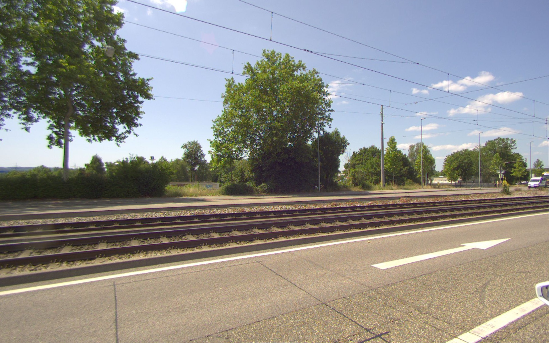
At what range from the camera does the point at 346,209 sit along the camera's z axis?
1300cm

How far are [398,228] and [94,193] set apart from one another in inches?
849

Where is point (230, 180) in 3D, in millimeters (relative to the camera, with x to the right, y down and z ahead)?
(-4615, 674, 28187)

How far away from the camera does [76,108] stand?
22.4m

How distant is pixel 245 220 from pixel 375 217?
517 cm

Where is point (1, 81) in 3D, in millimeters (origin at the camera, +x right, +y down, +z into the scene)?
(-19319, -6225, 19775)

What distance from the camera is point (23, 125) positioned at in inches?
866

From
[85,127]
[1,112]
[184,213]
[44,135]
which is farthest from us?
[85,127]

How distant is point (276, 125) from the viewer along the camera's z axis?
86.1 feet

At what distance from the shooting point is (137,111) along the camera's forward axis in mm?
24801

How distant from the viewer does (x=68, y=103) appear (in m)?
21.2

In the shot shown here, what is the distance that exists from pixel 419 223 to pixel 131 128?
891 inches

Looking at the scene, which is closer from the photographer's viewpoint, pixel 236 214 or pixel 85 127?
pixel 236 214

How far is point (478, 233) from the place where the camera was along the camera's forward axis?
23.9 ft

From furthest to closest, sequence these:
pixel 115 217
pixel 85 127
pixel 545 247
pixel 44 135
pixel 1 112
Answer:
pixel 85 127, pixel 44 135, pixel 1 112, pixel 115 217, pixel 545 247

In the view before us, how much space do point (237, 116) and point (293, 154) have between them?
7.02 m

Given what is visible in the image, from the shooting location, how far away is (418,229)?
7644 millimetres

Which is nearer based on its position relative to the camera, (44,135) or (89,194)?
(89,194)

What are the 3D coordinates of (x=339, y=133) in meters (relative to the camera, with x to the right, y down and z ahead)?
(8.00, -4.83, 35.70)

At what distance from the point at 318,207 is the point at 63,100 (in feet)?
55.5

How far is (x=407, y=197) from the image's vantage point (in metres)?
19.5

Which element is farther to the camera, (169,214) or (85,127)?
(85,127)

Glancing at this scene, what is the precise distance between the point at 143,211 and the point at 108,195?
1320 centimetres
